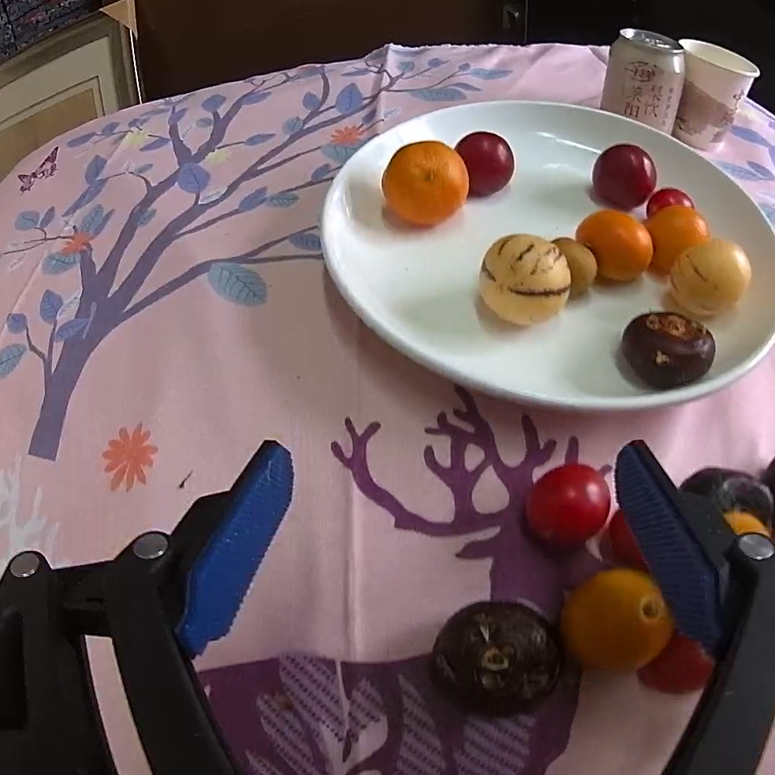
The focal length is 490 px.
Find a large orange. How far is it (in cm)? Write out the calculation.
Position in the image: (425, 182)
Edges: (383, 196), (468, 171)
Span in pixels = √((468 - 383)² + (196 - 171)²) = 89 px
Real span ≈ 4.9 cm
Depth = focal length × real span / span in pixels = 490 × 4.9 / 89 = 27.0 cm
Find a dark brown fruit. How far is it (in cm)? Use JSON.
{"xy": [667, 349], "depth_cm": 18.5}
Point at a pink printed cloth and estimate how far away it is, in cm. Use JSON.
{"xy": [106, 316], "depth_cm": 23.3}
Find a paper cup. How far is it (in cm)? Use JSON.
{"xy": [717, 93], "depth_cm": 32.0}
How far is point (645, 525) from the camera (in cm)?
9.3
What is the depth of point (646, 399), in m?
0.164
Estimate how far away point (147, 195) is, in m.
0.309
